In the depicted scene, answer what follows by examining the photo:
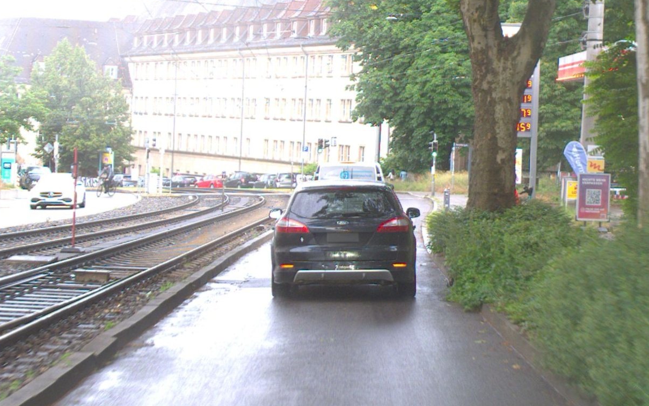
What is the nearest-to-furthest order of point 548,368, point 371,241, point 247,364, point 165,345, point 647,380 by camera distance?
point 647,380 < point 548,368 < point 247,364 < point 165,345 < point 371,241

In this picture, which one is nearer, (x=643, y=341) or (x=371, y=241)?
(x=643, y=341)

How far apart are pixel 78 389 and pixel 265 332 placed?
5.57 m

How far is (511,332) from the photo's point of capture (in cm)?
1830

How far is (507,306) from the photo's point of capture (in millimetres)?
19815

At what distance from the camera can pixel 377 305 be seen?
22064 millimetres

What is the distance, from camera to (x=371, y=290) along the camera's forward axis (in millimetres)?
22501

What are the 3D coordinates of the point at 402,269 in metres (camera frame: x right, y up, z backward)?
(0.92, -0.78, -21.78)

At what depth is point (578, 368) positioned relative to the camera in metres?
12.3

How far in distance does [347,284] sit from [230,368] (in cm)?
766

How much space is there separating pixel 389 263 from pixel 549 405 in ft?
30.5

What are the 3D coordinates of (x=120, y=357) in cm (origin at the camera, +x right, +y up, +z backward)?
(-169, -127, -1527)

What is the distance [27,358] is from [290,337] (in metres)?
3.03

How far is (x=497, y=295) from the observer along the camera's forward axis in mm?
20557

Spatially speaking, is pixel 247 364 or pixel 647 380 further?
pixel 247 364

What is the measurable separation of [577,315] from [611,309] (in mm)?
1235

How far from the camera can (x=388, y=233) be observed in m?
21.9

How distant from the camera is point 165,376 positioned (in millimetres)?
14458

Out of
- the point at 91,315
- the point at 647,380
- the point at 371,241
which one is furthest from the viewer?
the point at 371,241

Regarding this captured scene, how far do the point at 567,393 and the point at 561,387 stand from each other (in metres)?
0.26

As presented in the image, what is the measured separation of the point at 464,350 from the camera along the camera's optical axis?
54.4ft

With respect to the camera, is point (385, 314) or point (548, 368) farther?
point (385, 314)

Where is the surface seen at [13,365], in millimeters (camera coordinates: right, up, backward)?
(-2526, -1313, -15006)
